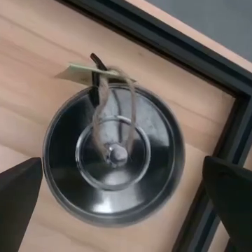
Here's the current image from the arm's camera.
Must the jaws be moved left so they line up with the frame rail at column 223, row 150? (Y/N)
N.
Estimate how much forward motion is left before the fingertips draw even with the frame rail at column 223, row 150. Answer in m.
0.100 m.
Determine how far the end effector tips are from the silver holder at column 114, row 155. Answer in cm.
1.0 cm.
